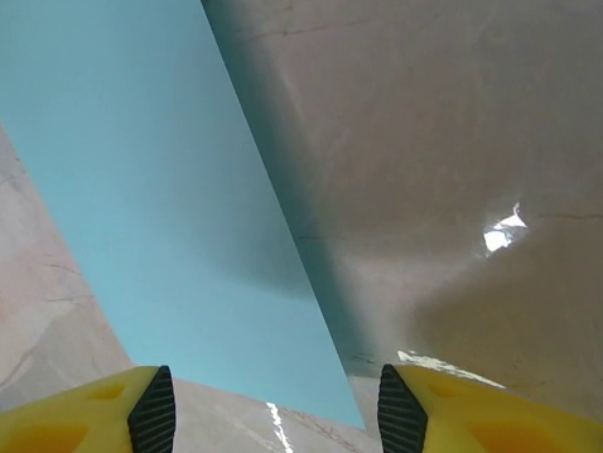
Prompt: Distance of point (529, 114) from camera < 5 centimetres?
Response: No

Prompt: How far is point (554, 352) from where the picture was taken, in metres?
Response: 0.083 metres

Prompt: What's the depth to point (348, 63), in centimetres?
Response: 7.5 centimetres

